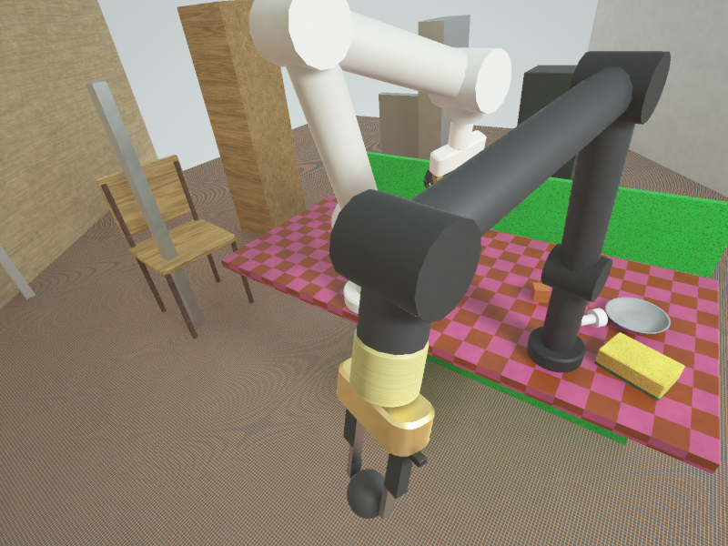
Of pixel (114, 487) and pixel (712, 401), the camera is farther from pixel (114, 487).
As far as I can tell, pixel (303, 339) is 210 cm from the camera.
The picture puts the sponge located at (639, 366) at a depth of 68 cm.
